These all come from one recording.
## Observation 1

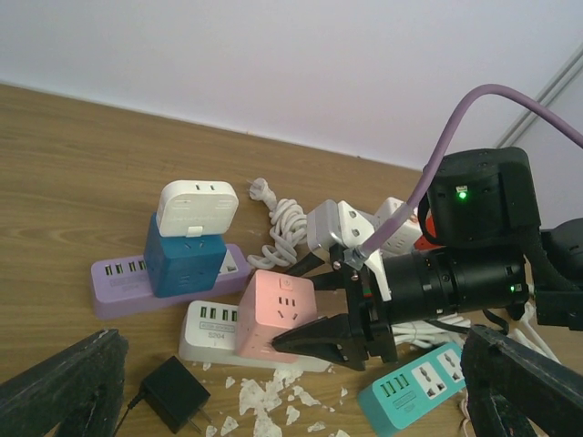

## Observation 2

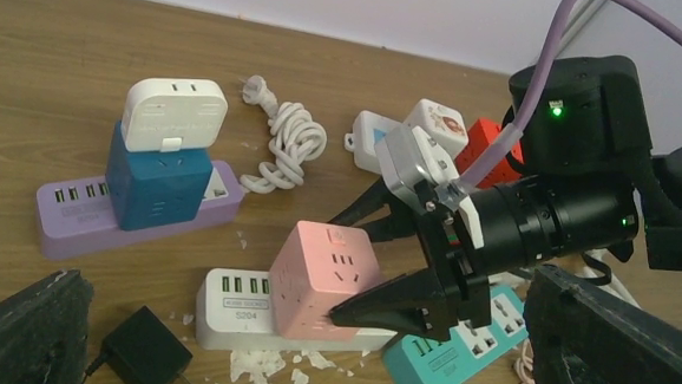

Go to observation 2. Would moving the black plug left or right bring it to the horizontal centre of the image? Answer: right
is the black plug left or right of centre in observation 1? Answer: left
